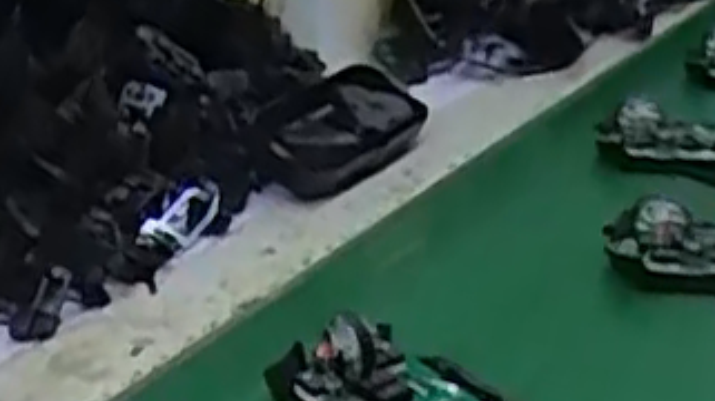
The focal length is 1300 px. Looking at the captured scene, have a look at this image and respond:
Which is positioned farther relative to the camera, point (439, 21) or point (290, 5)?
point (439, 21)

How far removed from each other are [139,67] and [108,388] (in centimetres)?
25.3

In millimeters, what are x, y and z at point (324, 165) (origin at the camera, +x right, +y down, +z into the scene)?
(-16, -17, 635)

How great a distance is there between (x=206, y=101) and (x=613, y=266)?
23.3 cm

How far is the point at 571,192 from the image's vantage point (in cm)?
63.5

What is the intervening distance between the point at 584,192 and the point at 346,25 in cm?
20.6

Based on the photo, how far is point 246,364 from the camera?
1.571ft

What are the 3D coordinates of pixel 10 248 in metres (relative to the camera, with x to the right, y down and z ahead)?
(-0.140, 0.020, 0.540)

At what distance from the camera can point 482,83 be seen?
0.801 meters

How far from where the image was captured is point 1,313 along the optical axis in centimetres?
52.0

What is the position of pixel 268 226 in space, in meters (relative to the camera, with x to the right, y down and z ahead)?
(-0.041, 0.012, 0.609)

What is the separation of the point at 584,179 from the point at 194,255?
0.206 metres

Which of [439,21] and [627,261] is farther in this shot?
[439,21]

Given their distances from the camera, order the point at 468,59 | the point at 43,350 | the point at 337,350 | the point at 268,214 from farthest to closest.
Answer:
the point at 468,59 → the point at 268,214 → the point at 43,350 → the point at 337,350

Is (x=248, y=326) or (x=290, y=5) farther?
(x=290, y=5)

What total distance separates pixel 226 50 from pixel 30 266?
7.76 inches

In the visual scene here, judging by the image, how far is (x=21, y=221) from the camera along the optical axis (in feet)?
1.818

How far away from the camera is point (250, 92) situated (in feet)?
2.181

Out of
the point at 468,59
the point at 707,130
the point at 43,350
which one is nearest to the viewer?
the point at 43,350

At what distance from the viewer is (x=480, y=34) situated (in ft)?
2.727

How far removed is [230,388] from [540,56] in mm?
466

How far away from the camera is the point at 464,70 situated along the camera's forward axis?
0.803m

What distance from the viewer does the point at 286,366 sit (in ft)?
1.543
